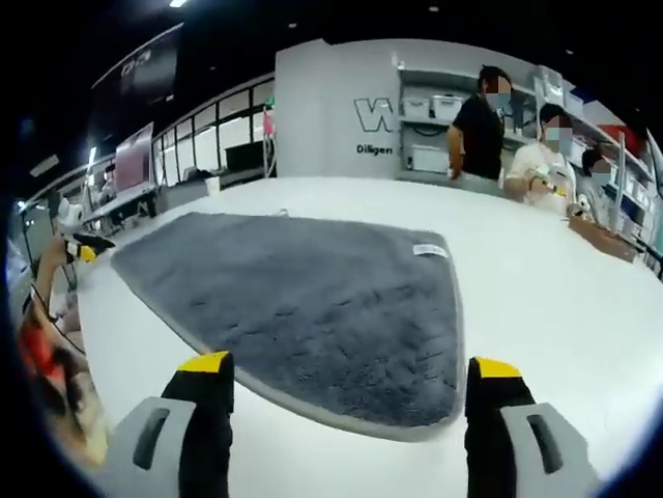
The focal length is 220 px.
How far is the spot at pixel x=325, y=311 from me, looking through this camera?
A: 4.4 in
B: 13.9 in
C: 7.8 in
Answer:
C
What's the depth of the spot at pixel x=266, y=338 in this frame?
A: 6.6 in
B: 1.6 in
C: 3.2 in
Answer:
A
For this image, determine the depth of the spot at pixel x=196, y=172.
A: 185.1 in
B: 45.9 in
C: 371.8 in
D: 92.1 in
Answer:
D
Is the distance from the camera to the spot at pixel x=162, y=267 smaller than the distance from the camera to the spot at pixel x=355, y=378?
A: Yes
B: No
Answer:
B
